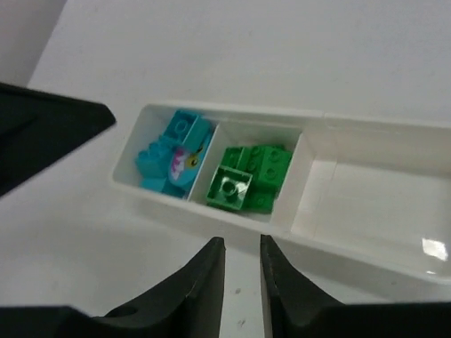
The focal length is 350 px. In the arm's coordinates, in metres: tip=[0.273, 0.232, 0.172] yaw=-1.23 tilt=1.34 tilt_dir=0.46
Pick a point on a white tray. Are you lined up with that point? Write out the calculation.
White tray: pixel (386, 195)
Going straight down, the gripper lands at: (335, 296)
Gap right in the image ≈ 0.050 m
Gap up in the image ≈ 0.073 m
Image right, in the arm's axes = (cos(yaw), sin(yaw)) = (cos(-1.23), sin(-1.23)) = (0.334, -0.942)
Image up, in the arm's axes = (-sin(yaw), cos(yaw)) = (0.942, 0.334)
Move = gap right × image right + gap up × image up = 0.050 × (0.334, -0.942) + 0.073 × (0.942, 0.334) = (0.085, -0.023) m
Target = tip + move = (0.273, 0.232) + (0.085, -0.023) = (0.358, 0.209) m
Length of the move = √(0.085² + (-0.023)²) = 0.088 m
Lined up (within 0.02 m)? 0.088 ≥ 0.02, so no
